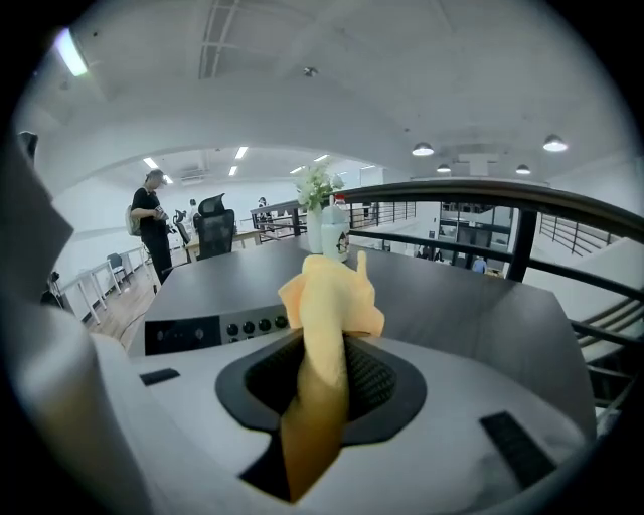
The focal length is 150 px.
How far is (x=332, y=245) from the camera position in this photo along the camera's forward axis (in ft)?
1.58

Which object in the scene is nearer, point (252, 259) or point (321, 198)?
point (321, 198)

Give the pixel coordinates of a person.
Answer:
(153, 216)

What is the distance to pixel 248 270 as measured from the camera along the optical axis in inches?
20.06

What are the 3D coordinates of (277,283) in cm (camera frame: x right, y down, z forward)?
(-12.6, 8.0, 40.4)

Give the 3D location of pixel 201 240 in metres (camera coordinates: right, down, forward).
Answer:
(-1.128, -0.123, 1.191)

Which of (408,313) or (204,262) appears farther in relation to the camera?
(204,262)

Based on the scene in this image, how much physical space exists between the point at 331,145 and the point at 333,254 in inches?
136.85

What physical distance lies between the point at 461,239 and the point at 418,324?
812.7cm

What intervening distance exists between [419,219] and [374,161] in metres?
4.27

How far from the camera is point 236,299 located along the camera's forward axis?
33.4 cm

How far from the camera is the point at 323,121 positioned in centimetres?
253.9

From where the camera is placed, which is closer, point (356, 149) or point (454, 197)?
point (454, 197)

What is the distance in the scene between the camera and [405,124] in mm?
2888

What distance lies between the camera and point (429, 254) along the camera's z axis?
6641mm

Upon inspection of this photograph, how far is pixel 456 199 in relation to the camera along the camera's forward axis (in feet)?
1.33

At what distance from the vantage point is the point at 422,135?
3195 mm

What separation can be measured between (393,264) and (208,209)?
1.48m
